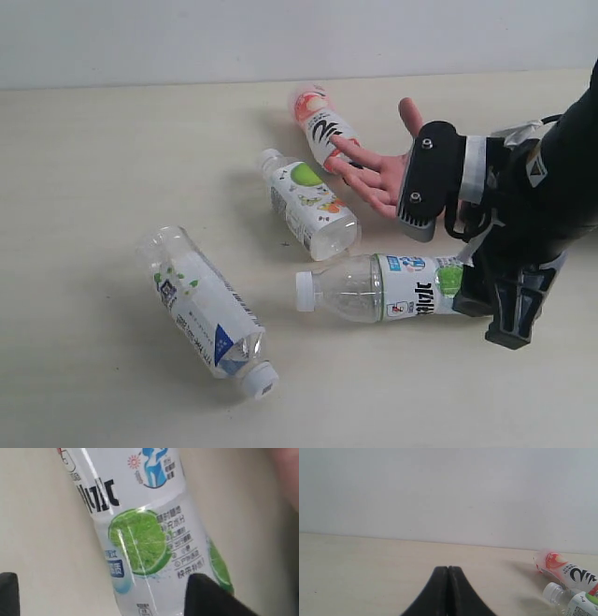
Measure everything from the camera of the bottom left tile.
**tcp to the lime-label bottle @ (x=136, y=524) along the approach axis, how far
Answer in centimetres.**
About 6cm along the axis.

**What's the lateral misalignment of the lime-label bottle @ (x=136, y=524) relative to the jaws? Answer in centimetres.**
That's 2cm right.

